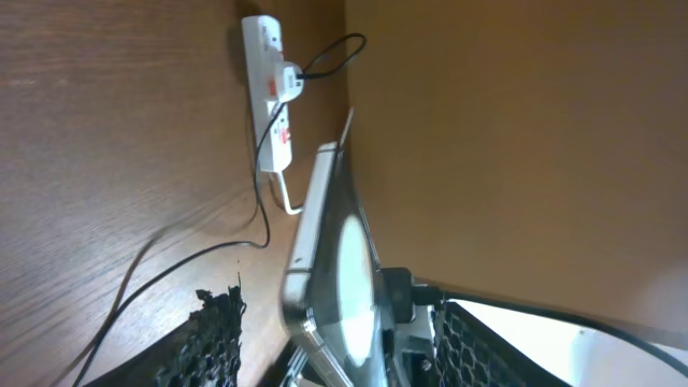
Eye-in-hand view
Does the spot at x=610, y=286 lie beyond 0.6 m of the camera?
Yes
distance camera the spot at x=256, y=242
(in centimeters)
It's roughly 51 cm from the lens.
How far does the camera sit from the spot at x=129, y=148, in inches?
It's 12 in away.
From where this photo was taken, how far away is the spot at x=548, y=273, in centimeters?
79 cm.
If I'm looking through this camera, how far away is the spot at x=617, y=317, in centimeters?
Depth: 76 cm.
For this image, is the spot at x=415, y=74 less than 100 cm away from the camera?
Yes
